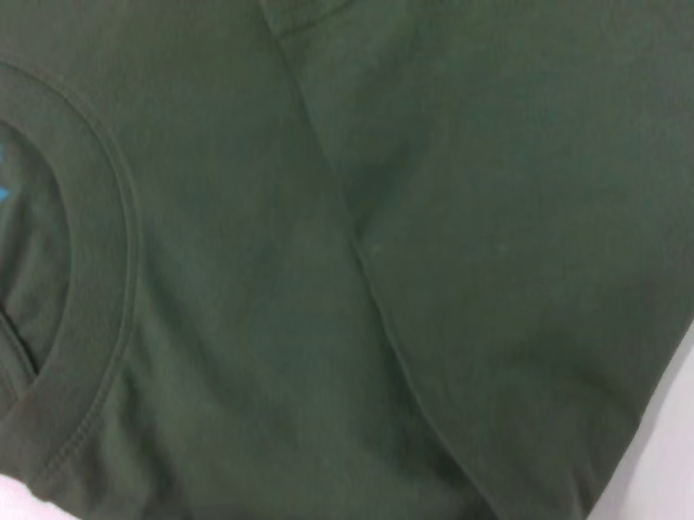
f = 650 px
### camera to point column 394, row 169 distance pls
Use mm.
226 millimetres

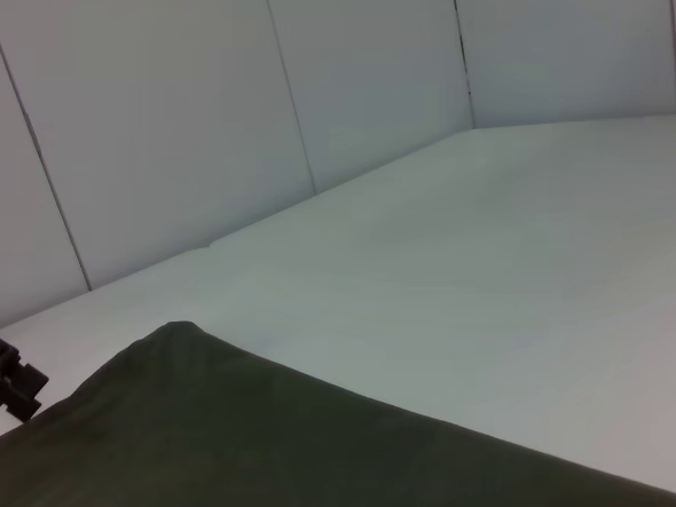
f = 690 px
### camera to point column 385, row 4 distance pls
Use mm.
1176 millimetres

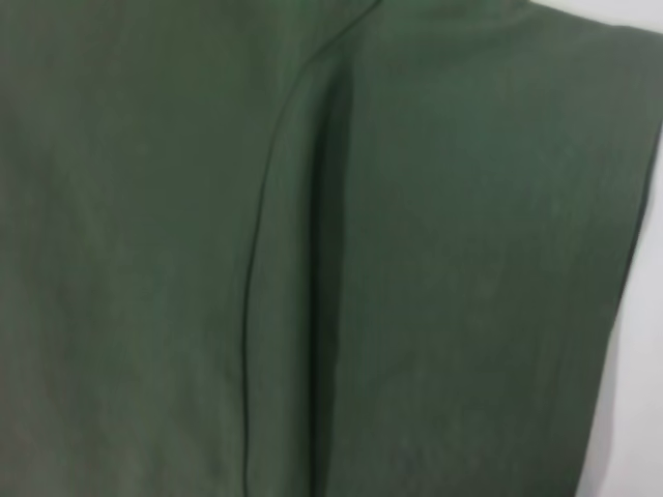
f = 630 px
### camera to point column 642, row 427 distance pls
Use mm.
196 millimetres

